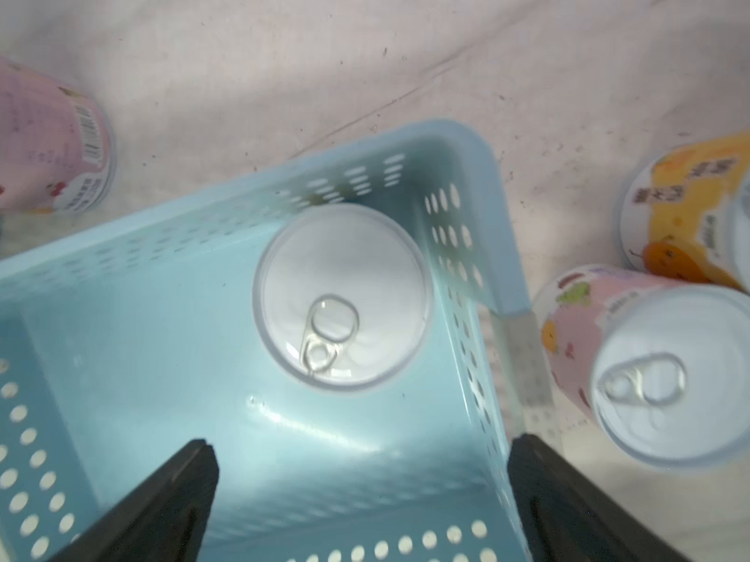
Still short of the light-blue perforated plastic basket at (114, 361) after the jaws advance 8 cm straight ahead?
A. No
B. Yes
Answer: B
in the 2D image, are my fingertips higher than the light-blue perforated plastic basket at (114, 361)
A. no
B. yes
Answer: A
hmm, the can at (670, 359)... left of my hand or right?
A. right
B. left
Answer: A
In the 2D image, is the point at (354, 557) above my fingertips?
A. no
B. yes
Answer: A
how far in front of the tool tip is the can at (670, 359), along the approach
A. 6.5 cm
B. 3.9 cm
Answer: B
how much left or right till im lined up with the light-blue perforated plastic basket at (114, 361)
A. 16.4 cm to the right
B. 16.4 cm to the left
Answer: B
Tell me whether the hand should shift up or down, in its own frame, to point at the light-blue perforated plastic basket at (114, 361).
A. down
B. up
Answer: A
